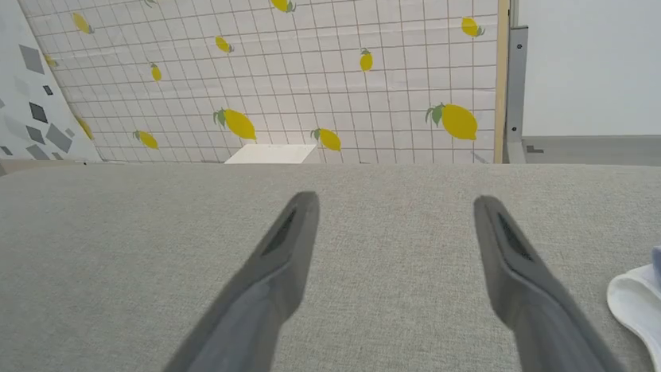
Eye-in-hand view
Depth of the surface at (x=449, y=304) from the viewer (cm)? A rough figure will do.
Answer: about 26 cm
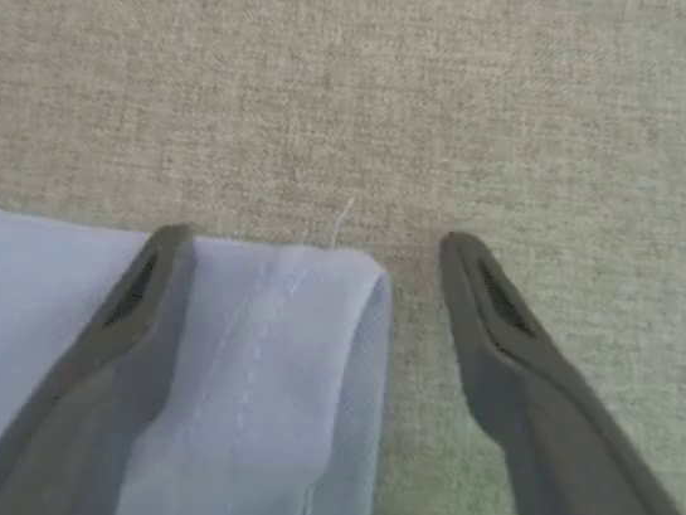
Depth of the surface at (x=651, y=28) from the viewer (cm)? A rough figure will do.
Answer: about 11 cm
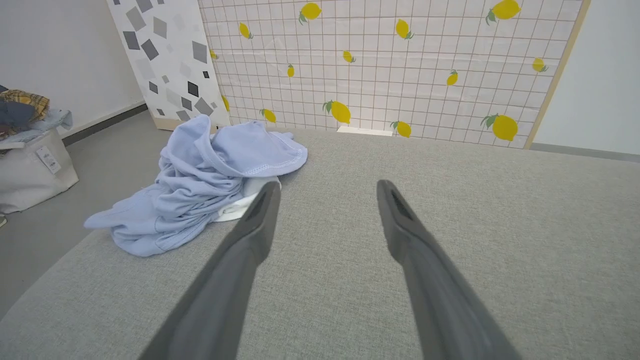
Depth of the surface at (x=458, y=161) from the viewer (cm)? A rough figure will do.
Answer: about 37 cm
